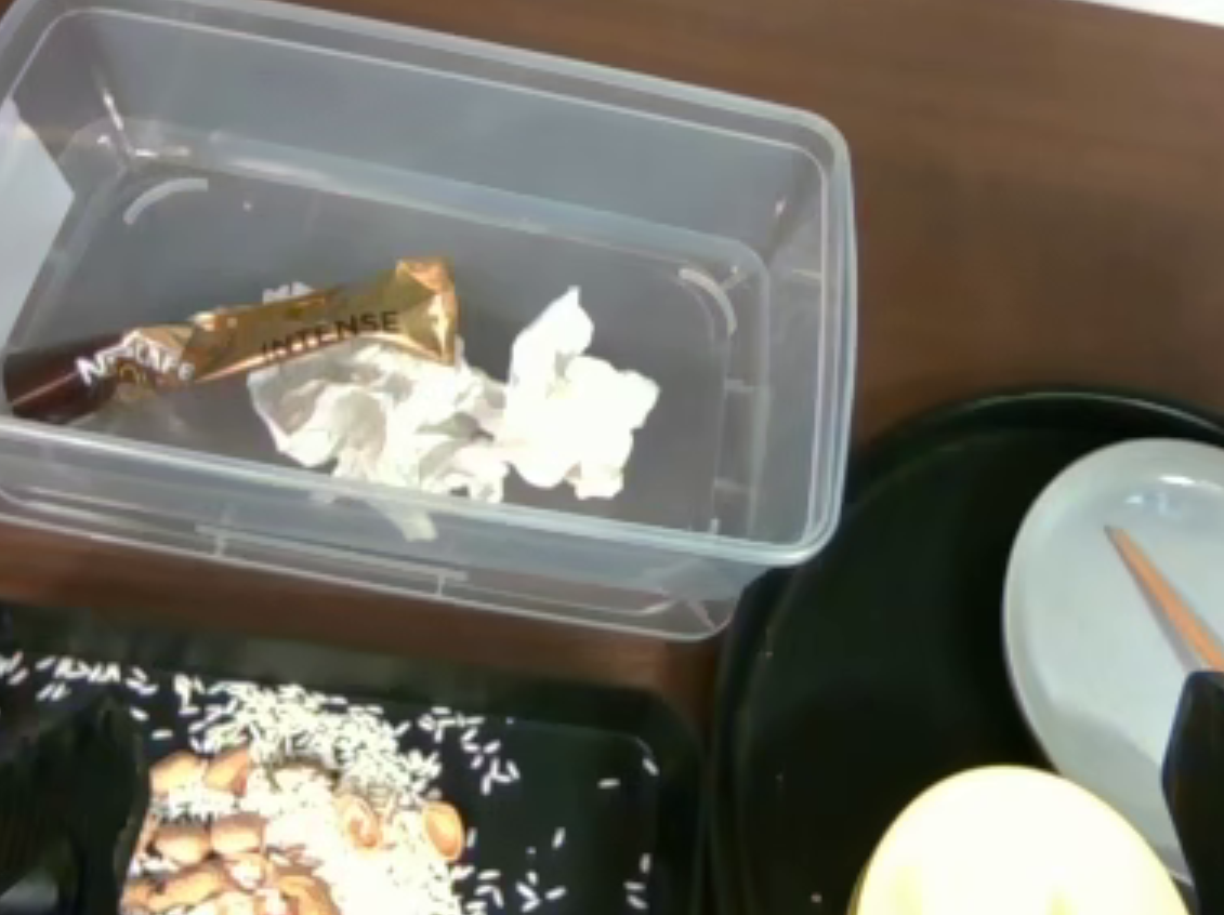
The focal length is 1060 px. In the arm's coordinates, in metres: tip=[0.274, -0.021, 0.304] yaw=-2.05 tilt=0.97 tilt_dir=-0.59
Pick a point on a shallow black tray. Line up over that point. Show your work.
Shallow black tray: pixel (868, 702)
Going straight down, the gripper lands at: (511, 889)
Error right in the image: about 0.135 m
Error up in the image: about 0.069 m
Image right, in the arm's axes = (cos(yaw), sin(yaw)) = (cos(-2.05), sin(-2.05)) = (-0.461, -0.887)
Image up, in the arm's axes = (-sin(yaw), cos(yaw)) = (0.887, -0.461)
Move = error right * image right + error up * image up = 0.135 * (-0.461, -0.887) + 0.069 * (0.887, -0.461) = (-0.001, -0.152) m
Target = tip + move = (0.274, -0.021) + (-0.001, -0.152) = (0.273, -0.173) m
Length of the move = sqrt((-0.001)^2 + (-0.152)^2) = 0.152 m
Lined up already (within 0.02 m)? 0.152 >= 0.02, so no
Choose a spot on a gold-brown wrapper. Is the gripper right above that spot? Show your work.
Gold-brown wrapper: pixel (397, 309)
Going straight down, the gripper lands at: (511, 889)
Error right in the image: about -0.061 m
Error up in the image: about 0.197 m
Image right, in the arm's axes = (cos(yaw), sin(yaw)) = (cos(-2.05), sin(-2.05)) = (-0.461, -0.887)
Image up, in the arm's axes = (-sin(yaw), cos(yaw)) = (0.887, -0.461)
Move = error right * image right + error up * image up = -0.061 * (-0.461, -0.887) + 0.197 * (0.887, -0.461) = (0.203, -0.037) m
Target = tip + move = (0.274, -0.021) + (0.203, -0.037) = (0.477, -0.058) m
Length of the move = sqrt(0.203^2 + (-0.037)^2) = 0.206 m
Lined up (within 0.02 m)? 0.206 >= 0.02, so no
